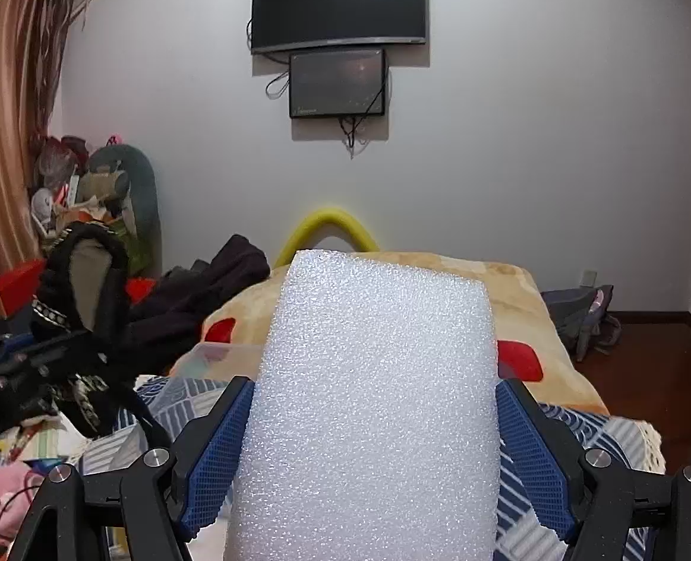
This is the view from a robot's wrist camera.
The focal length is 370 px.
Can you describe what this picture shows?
A gripper with blue-padded jaws is around a pale foam block in a bedroom, with a patterned bed, dark clothing and a plain wall behind it.
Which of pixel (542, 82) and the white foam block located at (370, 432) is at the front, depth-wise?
white foam block located at (370, 432)
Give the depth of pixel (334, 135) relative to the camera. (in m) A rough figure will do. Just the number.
1.5
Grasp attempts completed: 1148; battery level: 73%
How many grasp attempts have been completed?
1148 grasp attempts have been completed.
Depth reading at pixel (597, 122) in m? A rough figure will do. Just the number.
1.3
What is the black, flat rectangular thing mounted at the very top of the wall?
A flat-screen TV or monitor
